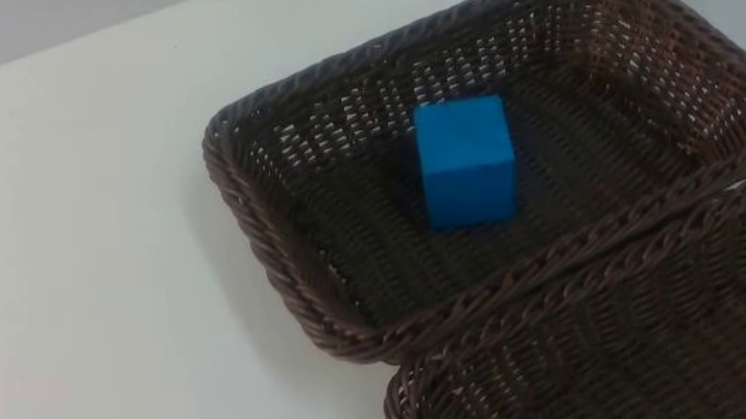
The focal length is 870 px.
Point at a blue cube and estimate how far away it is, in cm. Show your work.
Location: (465, 159)
Endpoints: (458, 99), (476, 224)
Span in pixels = sqrt((476 - 458)^2 + (224 - 99)^2) = 126 px
Real span ≈ 7.1 cm
Distance = focal length * real span / span in pixels = 870 * 7.1 / 126 = 49.0 cm
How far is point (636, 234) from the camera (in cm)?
43.2
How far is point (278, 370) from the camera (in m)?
0.473
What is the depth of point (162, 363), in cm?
48.1
